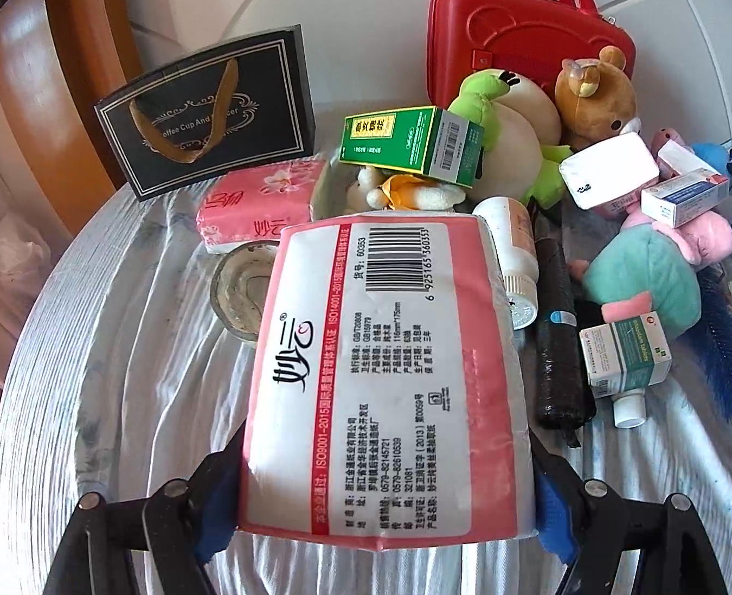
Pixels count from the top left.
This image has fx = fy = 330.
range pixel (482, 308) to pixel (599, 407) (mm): 167
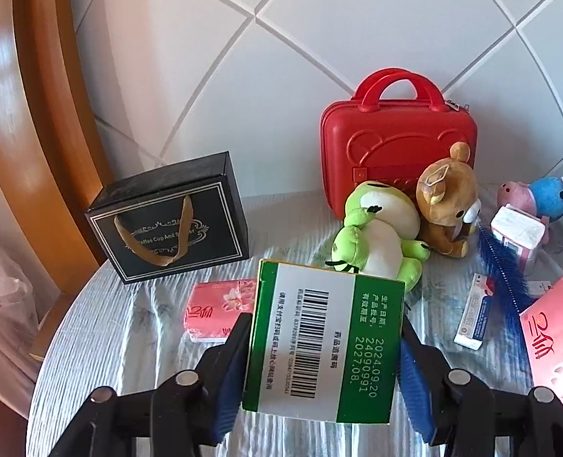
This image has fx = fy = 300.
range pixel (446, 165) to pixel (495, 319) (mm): 252
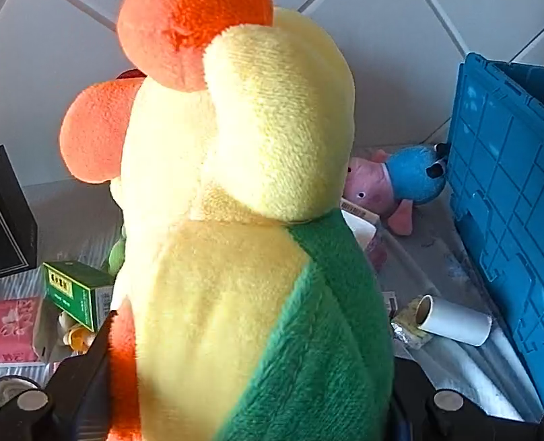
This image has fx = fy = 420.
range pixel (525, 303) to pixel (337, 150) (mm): 449
